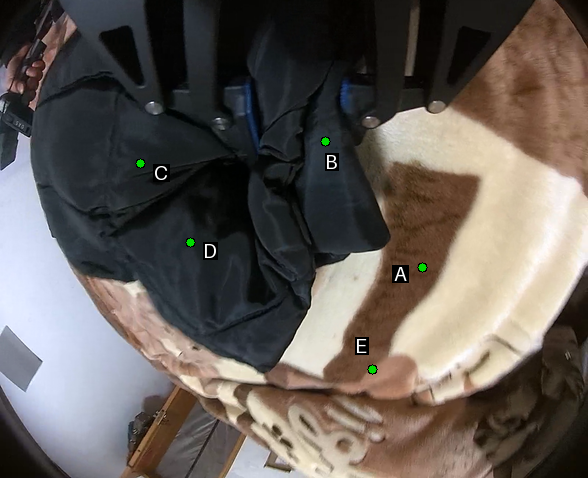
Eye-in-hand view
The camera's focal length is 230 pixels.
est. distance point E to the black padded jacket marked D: 29.2 cm
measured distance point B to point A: 13.5 cm
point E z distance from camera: 25.8 cm
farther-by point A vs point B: 7.3 cm
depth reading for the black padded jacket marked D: 11.3 cm
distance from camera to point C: 9.6 cm
